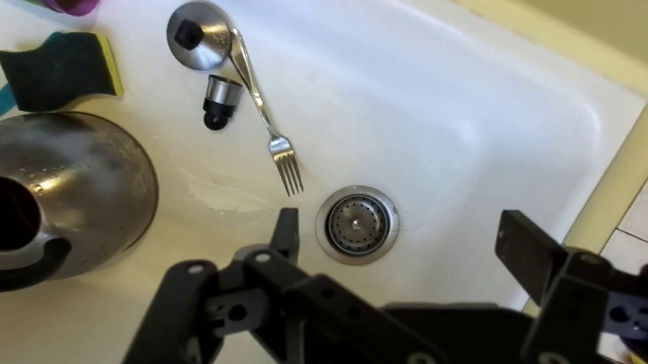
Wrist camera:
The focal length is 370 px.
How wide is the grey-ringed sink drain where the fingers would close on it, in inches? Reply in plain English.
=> I'd say 4.4 inches.
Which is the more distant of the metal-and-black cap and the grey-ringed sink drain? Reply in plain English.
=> I think the grey-ringed sink drain.
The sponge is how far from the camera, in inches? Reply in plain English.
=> 16.6 inches, roughly.
